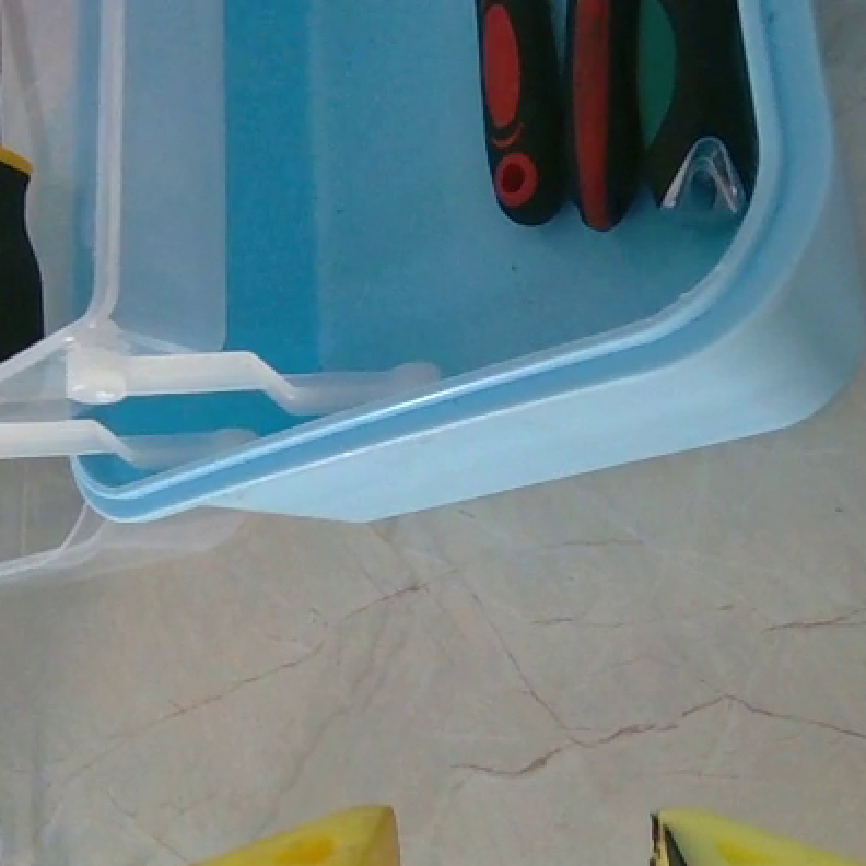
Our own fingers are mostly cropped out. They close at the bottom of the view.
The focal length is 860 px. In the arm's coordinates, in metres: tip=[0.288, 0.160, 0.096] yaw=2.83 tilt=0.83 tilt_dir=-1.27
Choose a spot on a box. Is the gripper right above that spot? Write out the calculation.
Box: pixel (477, 427)
Going straight down, the gripper lands at: (758, 781)
Error right in the picture ≈ -0.019 m
Error up in the picture ≈ 0.056 m
Picture right, in the arm's axes = (cos(yaw), sin(yaw)) = (cos(2.83), sin(2.83)) = (-0.952, 0.307)
Picture up, in the arm's axes = (-sin(yaw), cos(yaw)) = (-0.307, -0.952)
Move = error right × picture right + error up × picture up = -0.019 × (-0.952, 0.307) + 0.056 × (-0.307, -0.952) = (0.001, -0.059) m
Goal = tip + move = (0.288, 0.160) + (0.001, -0.059) = (0.289, 0.101) m
Length of the move = √(0.001² + (-0.059)²) = 0.059 m
Lined up (within 0.02 m)? 0.059 ≥ 0.02, so no
